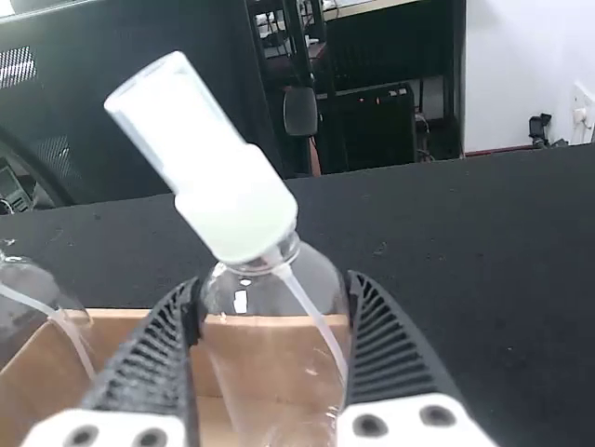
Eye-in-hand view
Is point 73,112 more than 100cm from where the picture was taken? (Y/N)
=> N
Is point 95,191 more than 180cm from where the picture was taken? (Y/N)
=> N
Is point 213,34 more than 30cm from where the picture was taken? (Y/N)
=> Y
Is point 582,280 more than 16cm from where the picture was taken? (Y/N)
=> Y
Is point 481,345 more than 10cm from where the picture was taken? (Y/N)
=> Y
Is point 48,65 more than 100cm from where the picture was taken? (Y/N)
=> N
